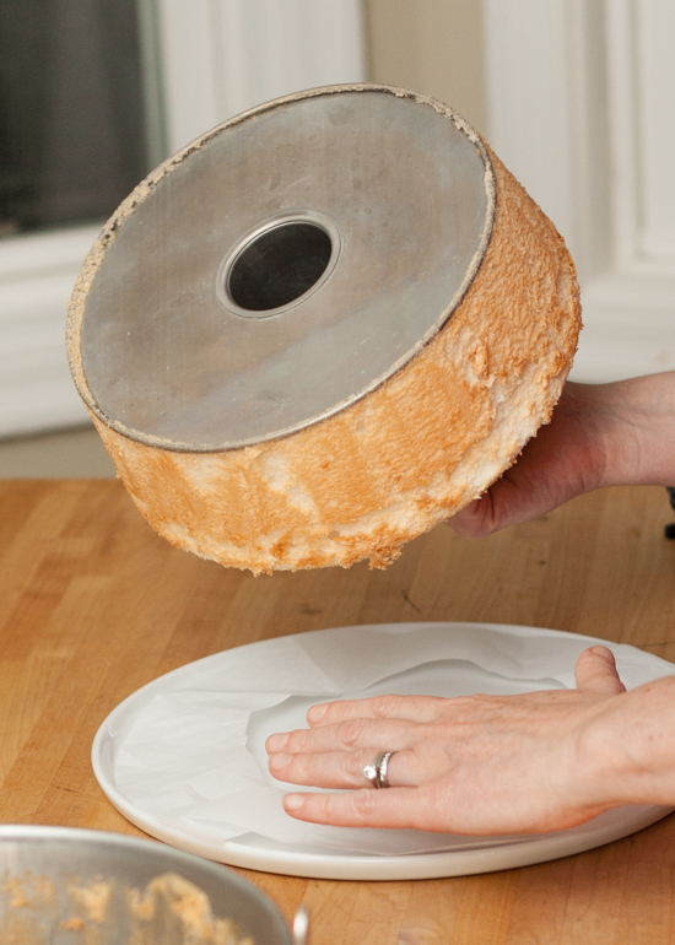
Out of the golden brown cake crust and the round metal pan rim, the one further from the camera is the round metal pan rim.
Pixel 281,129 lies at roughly 918 mm from the camera.
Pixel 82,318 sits 909 mm from the camera.
